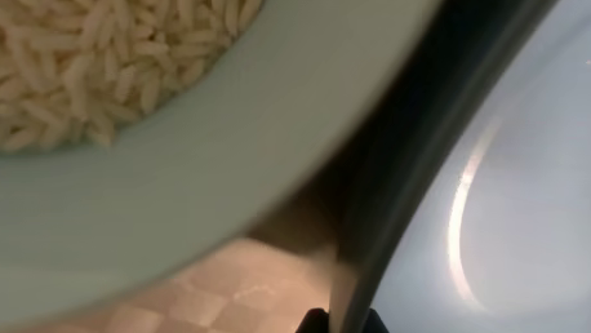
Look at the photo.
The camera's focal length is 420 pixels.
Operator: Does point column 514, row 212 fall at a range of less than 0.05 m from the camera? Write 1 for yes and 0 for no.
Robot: 0
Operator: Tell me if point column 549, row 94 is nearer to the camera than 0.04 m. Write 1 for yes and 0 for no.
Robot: 0
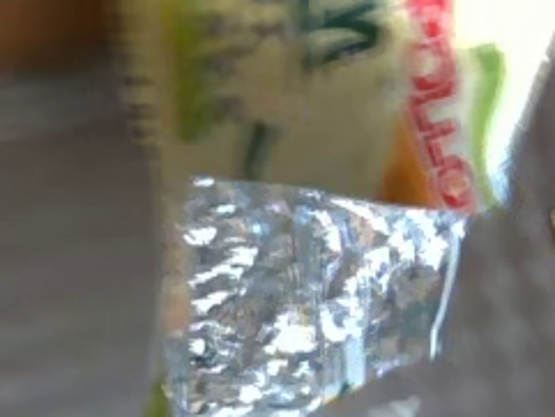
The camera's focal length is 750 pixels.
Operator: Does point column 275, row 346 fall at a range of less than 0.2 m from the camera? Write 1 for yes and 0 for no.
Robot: 1
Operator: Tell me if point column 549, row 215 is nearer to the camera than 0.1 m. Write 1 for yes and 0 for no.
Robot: 0
